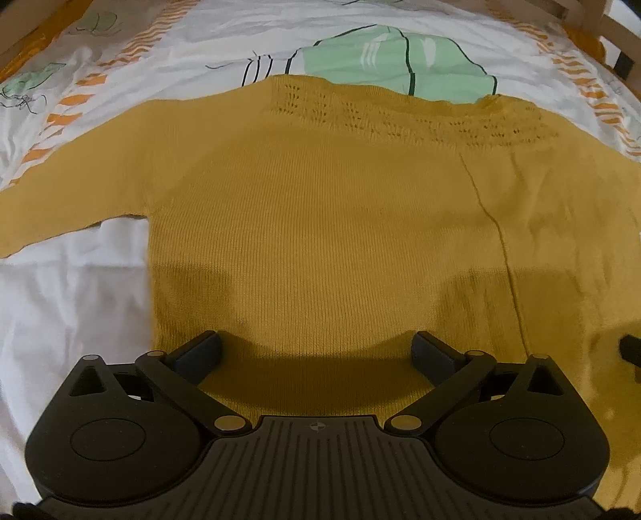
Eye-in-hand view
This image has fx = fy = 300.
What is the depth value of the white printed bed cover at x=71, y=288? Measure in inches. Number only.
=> 5.5
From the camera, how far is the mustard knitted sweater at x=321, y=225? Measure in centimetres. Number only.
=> 15.9
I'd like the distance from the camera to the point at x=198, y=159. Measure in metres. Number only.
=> 0.183
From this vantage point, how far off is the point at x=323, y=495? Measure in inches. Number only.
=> 1.6
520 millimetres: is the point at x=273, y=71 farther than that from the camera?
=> no
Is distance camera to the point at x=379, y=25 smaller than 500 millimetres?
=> yes
